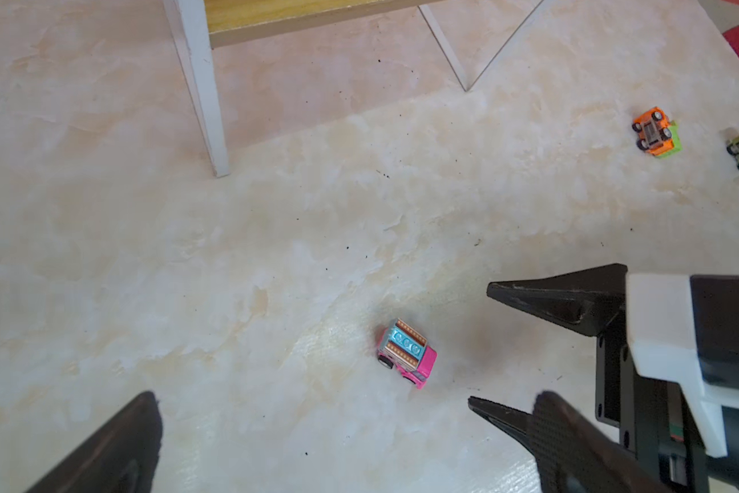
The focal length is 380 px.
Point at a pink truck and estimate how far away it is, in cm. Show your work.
Location: (404, 353)
Edge pixels: (382, 335), (431, 369)
Size in the image = √((431 - 382)² + (369 - 335)²) = 60 px
Real size ≈ 4.5 cm
Depth = focal length · real size / size in the image = 380 · 4.5 / 60 = 28.5 cm
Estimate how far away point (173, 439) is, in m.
0.270
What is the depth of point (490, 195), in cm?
39.3
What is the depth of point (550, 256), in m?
0.381
